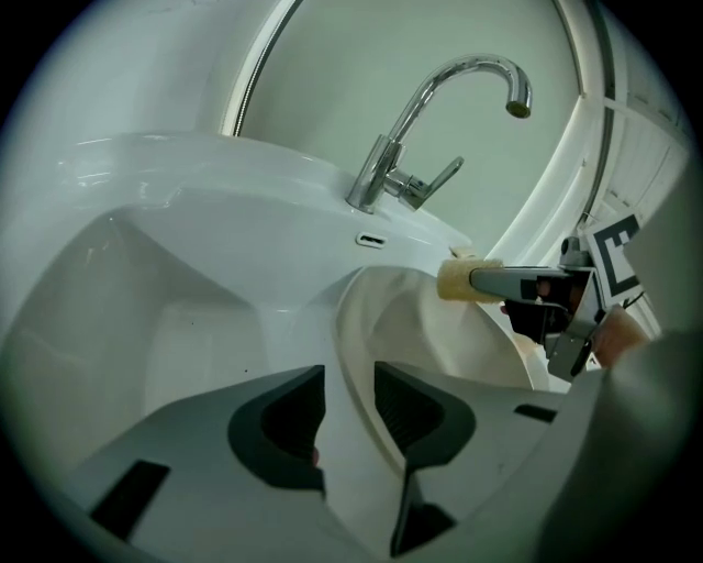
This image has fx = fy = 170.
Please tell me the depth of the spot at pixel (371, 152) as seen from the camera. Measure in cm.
19.3 centimetres
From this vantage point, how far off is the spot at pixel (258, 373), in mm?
147 millimetres
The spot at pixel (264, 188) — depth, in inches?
5.9 inches
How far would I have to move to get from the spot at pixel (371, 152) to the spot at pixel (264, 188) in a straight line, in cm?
15.0 centimetres
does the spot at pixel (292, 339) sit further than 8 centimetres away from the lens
yes
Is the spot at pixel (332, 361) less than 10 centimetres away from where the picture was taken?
no
